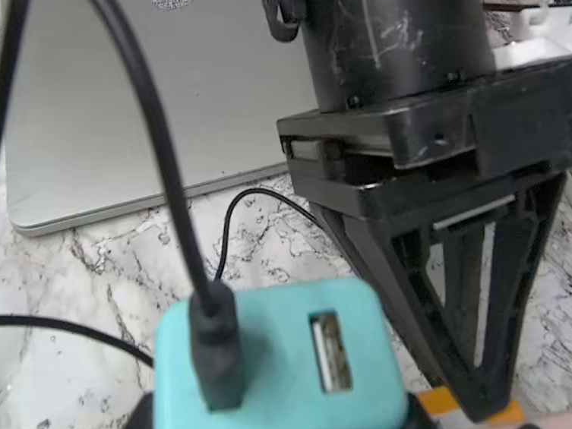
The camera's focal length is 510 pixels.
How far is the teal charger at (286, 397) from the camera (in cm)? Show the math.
Physical size: about 3.8 cm
Endpoints: (153, 417), (401, 380)
Apparent size = sqrt((401 - 153)^2 + (417 - 380)^2) = 251 px
Distance from the camera = focal length * physical size / apparent size = 510 * 3.8 / 251 = 7.7 cm
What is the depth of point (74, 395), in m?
0.190
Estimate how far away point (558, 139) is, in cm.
12.7
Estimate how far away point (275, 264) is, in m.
0.236
